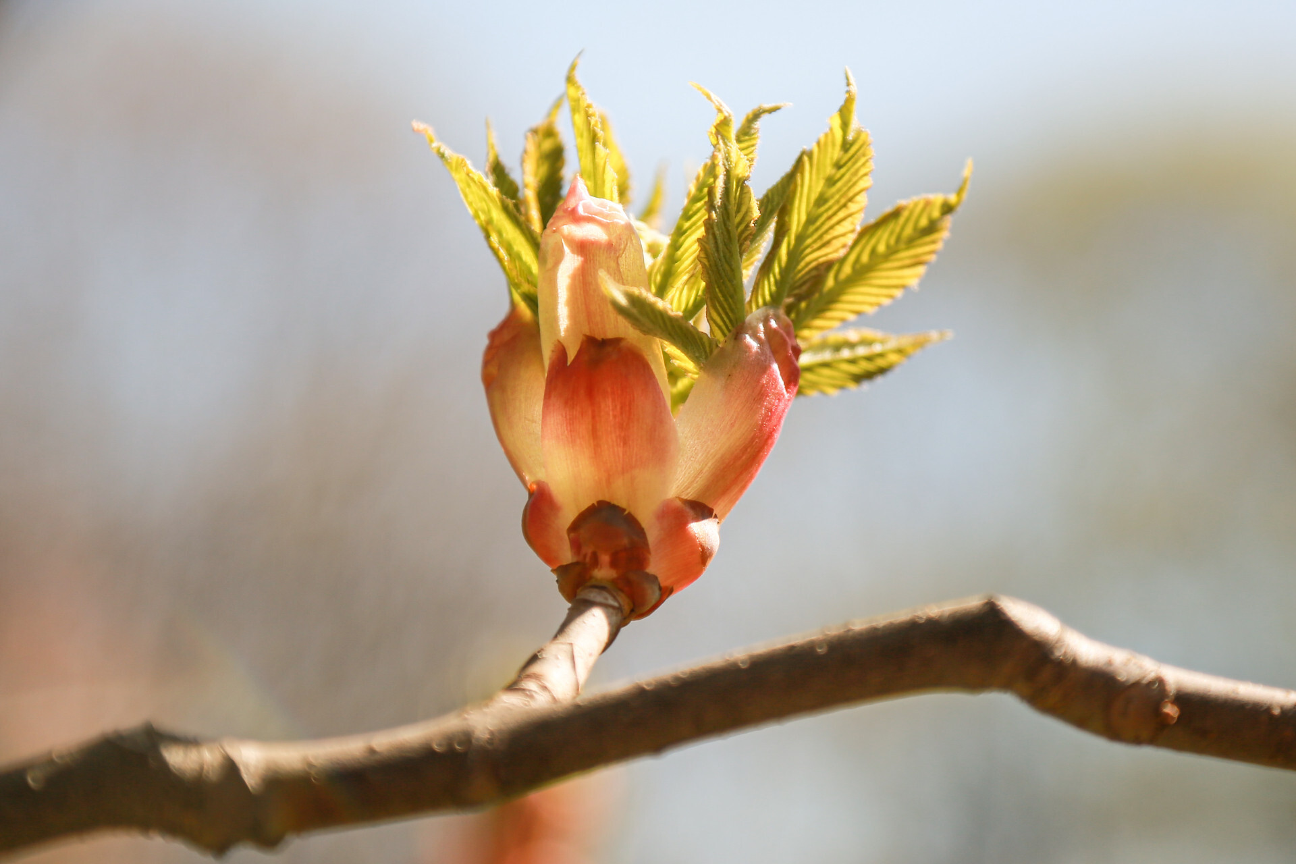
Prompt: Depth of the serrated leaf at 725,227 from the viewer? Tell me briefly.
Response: Maybe 7.9 cm.

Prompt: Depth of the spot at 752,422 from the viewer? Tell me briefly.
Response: Maybe 7.9 cm.

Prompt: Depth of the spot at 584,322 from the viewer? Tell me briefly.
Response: Maybe 7.9 cm.

